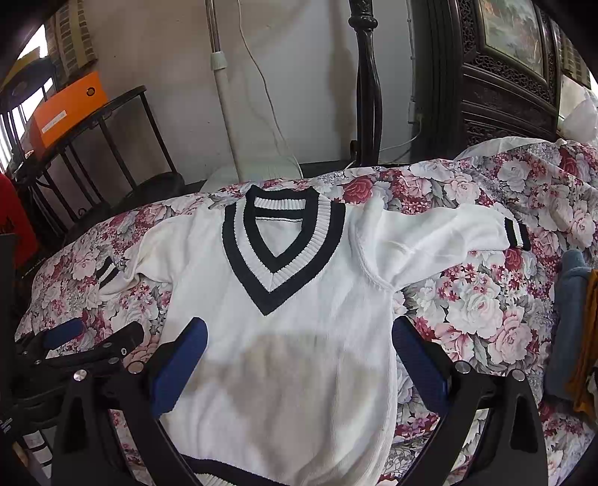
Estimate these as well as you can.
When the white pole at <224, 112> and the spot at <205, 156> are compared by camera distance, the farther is the spot at <205, 156>.
